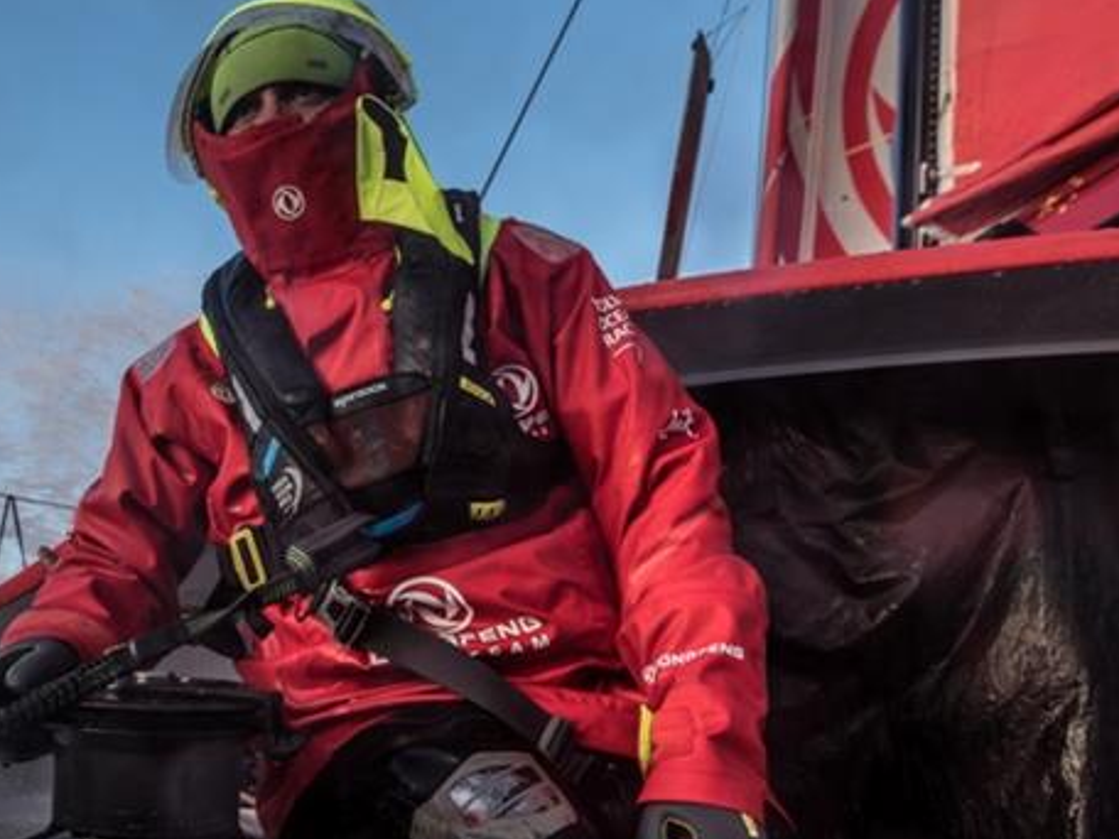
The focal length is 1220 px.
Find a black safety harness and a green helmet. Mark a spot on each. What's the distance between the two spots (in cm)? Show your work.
Black safety harness: at (384, 457), depth ≈ 124.8 cm
Green helmet: at (280, 57), depth ≈ 136.0 cm
Difference across the image ≈ 46.3 cm
Depth difference = 136.0 − 124.8 = 11.2 cm
Total distance = √(difference across the image² + depth difference²) = √(46.3² + 11.2²) = 47.6 cm
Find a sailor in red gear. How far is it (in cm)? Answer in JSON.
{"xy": [492, 589], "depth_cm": 122.9}
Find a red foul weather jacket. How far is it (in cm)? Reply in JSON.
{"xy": [484, 589], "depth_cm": 123.0}
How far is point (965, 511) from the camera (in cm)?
166.0
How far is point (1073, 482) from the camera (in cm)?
157.9
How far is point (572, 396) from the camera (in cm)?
130.6
